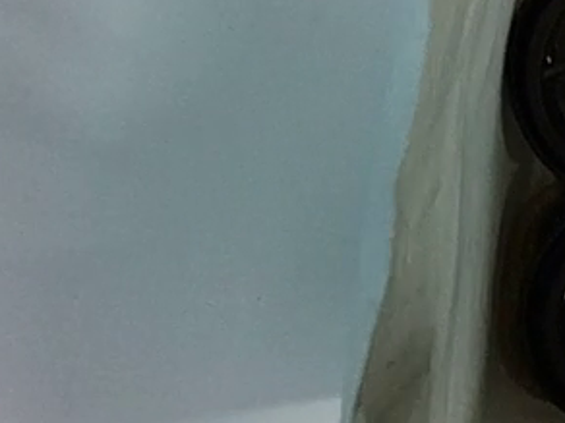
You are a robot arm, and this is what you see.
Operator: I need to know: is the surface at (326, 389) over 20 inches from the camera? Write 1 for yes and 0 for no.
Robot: 0
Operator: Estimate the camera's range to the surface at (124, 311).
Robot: It's about 7.2 inches away.
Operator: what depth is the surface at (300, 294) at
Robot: The surface at (300, 294) sits about 8.8 inches away.
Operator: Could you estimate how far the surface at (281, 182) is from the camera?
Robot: 8.3 inches or so.
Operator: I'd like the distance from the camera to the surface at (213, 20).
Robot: That's 7.3 inches.
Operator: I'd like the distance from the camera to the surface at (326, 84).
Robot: It's 8.5 inches away.
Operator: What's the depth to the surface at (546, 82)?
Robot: Maybe 6.6 inches.
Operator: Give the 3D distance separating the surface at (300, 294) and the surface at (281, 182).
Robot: My estimate is 1.6 inches.
